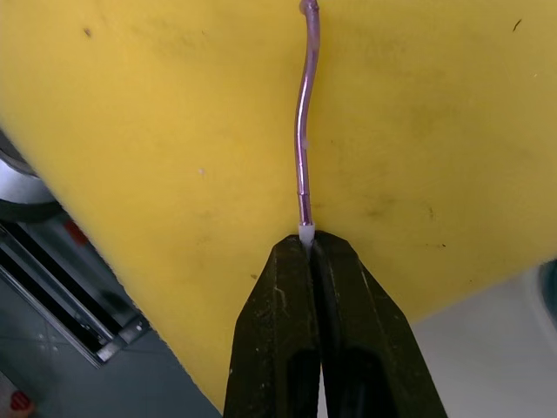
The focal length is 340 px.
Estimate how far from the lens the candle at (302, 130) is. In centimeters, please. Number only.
8.7
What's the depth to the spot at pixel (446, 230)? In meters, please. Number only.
0.092
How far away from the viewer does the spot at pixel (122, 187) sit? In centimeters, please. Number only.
9.6
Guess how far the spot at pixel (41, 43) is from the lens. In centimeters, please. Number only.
8.9
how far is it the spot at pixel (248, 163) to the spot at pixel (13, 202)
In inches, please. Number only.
8.2
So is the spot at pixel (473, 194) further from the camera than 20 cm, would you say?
No
